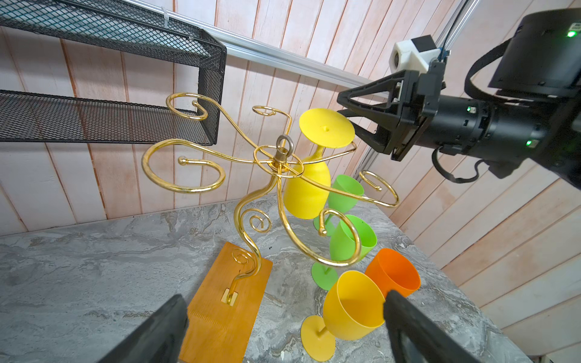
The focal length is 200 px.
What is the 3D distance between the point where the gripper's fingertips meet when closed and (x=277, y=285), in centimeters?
38.9

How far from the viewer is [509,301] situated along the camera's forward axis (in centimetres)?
60.1

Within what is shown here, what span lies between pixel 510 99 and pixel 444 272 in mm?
730

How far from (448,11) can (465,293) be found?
83.4 centimetres

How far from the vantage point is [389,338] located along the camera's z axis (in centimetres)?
8.9

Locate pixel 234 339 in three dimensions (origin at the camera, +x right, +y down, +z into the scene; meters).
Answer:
(-0.084, 0.241, 0.340)

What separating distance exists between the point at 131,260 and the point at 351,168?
792 mm

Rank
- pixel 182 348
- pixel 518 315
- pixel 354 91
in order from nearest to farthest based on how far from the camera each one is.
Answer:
pixel 354 91 < pixel 182 348 < pixel 518 315

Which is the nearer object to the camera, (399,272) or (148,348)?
(148,348)

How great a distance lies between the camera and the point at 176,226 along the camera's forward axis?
0.48 metres

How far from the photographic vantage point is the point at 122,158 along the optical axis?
0.40 metres

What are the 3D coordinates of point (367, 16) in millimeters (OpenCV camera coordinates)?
(201, -387, 495)

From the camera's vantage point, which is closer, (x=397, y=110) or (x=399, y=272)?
(x=397, y=110)

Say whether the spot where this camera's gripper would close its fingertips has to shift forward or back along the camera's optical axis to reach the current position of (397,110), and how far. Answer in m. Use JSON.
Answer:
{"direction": "forward", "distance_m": 0.117}

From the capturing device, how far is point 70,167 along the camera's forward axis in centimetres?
36.7

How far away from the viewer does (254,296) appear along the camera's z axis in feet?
1.31

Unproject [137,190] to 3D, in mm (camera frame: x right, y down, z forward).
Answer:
(-329, 10, 454)

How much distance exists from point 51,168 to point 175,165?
194 mm

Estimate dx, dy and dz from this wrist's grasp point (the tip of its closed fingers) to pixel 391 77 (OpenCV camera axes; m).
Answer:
(0.116, -0.161, 0.127)

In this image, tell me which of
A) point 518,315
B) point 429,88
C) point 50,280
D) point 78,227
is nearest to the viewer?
point 429,88

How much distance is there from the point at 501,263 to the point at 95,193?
107.1 cm

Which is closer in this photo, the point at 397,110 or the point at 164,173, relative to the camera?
the point at 397,110

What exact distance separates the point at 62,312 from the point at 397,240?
83.2cm

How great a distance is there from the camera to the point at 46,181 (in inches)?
14.14

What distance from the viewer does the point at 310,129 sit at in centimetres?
22.6

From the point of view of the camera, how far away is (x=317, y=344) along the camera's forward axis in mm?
389

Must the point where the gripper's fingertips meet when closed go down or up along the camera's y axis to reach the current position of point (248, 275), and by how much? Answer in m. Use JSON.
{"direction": "down", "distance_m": 0.090}
